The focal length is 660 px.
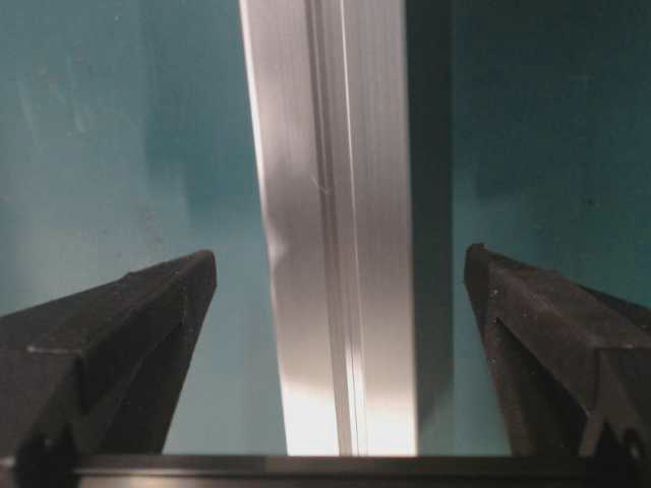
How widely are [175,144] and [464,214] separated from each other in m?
0.081

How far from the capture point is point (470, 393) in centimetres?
20.6

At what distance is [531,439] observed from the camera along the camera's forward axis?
0.117m

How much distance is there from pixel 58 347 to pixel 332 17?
68 millimetres

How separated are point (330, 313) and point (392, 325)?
1.3 cm

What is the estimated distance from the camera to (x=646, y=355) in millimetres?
85

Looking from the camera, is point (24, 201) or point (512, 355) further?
point (24, 201)

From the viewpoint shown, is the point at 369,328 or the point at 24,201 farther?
the point at 24,201

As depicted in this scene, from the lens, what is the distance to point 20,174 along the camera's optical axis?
0.569 ft

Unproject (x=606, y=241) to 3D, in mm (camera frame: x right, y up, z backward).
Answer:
(82, 3, -191)

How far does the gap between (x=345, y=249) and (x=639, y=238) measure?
0.109 metres

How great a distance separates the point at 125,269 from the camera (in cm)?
18.5

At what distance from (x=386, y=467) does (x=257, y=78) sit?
0.069m

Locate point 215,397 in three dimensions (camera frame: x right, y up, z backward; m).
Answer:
(-0.032, -0.044, -0.201)

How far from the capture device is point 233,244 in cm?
18.4

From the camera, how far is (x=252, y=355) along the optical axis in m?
0.197

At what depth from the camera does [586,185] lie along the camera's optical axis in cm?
18.4

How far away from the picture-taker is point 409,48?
0.169 m

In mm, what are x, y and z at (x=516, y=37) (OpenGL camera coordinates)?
(50, 55, -169)

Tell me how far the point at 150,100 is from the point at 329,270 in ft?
0.248

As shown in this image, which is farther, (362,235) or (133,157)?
(133,157)
